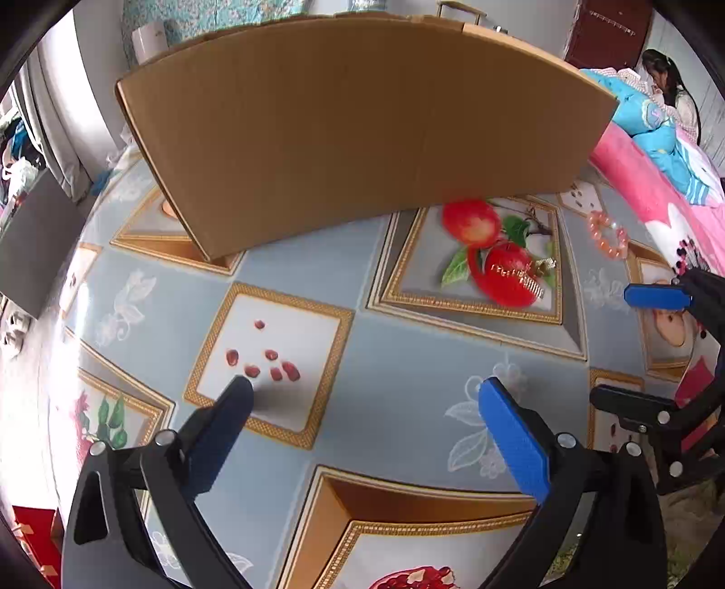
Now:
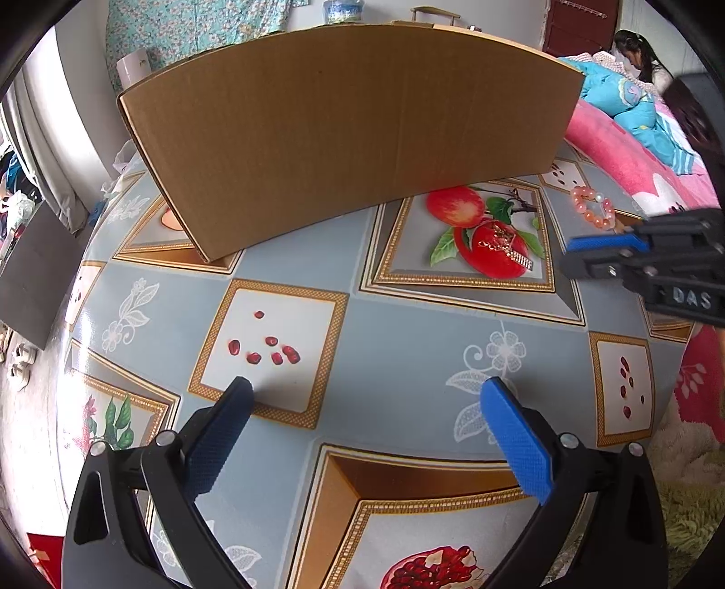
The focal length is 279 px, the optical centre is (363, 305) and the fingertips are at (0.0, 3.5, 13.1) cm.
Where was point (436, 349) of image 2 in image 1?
[439, 377]
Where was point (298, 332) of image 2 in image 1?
[299, 347]
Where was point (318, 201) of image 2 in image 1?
[330, 205]
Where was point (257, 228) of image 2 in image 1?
[262, 229]
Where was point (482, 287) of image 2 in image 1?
[491, 315]
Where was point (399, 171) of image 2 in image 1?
[418, 182]
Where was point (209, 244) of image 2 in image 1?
[210, 242]
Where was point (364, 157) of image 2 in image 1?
[384, 165]
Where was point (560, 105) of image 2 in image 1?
[591, 129]
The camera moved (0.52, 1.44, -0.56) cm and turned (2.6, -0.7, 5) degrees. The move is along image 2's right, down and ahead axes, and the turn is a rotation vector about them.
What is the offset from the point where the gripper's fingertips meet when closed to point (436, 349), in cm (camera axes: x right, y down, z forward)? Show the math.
Same point in image 1: (439, 377)
Lens distortion: small
Without the rotation = (439, 377) rotated by (-2.6, 0.7, -5) degrees = (450, 384)
Disparity in y = 384 - 349 = 35 px
Pixels from centre = 384 - 305 = 79 px
Depth = (focal length × move down - pixels from centre × move ahead) / disparity = (279 × 1.44 - 79 × (-0.56)) / 35 = (401.76 - (-44.24)) / 35 = 446 / 35 = 12.7 cm
Right of the camera ≈ 3.5 cm
Down from the camera ≈ 2.1 cm
Offset = (right, down, depth) - fingertips = (3.5, 2.1, 12.7) - (0.0, 3.5, 13.1) = (3.5, -1.4, -0.4) cm
Between the fingers? maybe
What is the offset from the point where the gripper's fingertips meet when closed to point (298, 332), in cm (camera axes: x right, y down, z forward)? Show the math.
Same point in image 1: (299, 347)
Lens distortion: small
Without the rotation = (299, 347) rotated by (-2.6, 0.7, -5) degrees = (307, 365)
Disparity in y = 365 - 332 = 33 px
Pixels from centre = 365 - 305 = 60 px
Depth = (focal length × move down - pixels from centre × move ahead) / disparity = (279 × 1.44 - 60 × (-0.56)) / 33 = (401.76 - (-33.6)) / 33 = 435.36 / 33 = 13.2 cm
Right of the camera = (x - centre x) × depth / focal length = (298 - 363) × 13.2 / 279 = -3.1 cm
Down from the camera = (y - centre y) × depth / focal length = (332 - 305) × 13.2 / 279 = 1.3 cm
Offset = (right, down, depth) - fingertips = (-3.1, 1.3, 13.2) - (0.0, 3.5, 13.1) = (-3.1, -2.2, 0.1) cm
Between the fingers? no
